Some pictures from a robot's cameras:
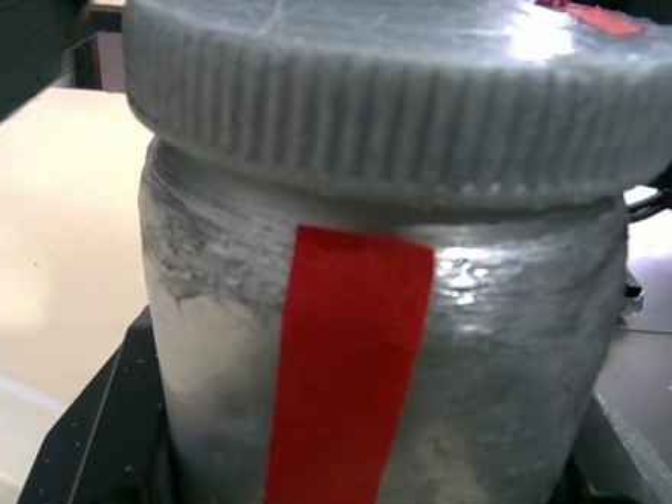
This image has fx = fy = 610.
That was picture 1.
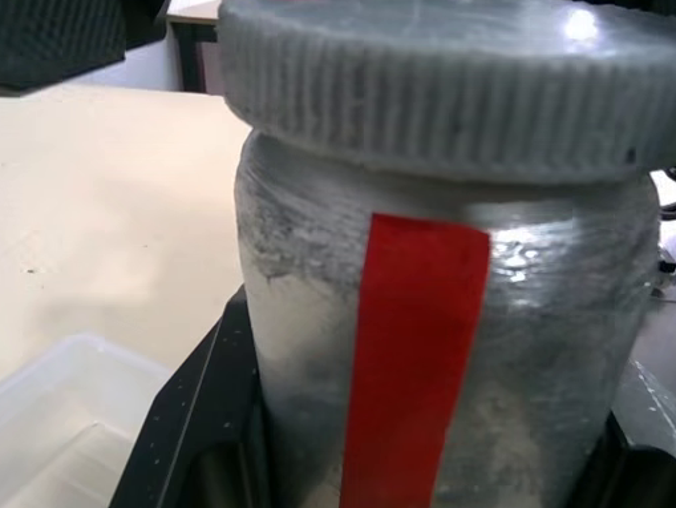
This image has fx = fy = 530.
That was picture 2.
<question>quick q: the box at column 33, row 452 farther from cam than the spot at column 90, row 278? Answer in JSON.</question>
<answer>{"result": false}</answer>
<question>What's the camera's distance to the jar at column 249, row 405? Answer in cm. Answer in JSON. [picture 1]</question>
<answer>{"result_cm": 5.4}</answer>
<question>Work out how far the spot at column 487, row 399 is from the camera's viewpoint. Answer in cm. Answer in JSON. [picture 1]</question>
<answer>{"result_cm": 5.6}</answer>
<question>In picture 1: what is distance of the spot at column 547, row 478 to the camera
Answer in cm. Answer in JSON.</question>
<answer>{"result_cm": 6.0}</answer>
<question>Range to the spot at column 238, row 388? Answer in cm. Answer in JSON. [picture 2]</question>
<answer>{"result_cm": 6.3}</answer>
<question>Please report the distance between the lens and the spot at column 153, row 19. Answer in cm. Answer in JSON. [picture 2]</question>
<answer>{"result_cm": 7.2}</answer>
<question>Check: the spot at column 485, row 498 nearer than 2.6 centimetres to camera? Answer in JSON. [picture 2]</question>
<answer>{"result": false}</answer>
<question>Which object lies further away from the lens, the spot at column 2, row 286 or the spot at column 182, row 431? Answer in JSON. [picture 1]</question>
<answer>{"result": "spot at column 2, row 286"}</answer>
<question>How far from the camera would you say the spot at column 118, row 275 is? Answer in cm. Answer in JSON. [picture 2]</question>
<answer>{"result_cm": 32.9}</answer>
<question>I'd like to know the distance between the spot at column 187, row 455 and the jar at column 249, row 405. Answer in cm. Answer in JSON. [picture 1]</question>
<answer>{"result_cm": 1.1}</answer>
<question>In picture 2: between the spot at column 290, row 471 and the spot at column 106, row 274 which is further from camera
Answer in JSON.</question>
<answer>{"result": "spot at column 106, row 274"}</answer>
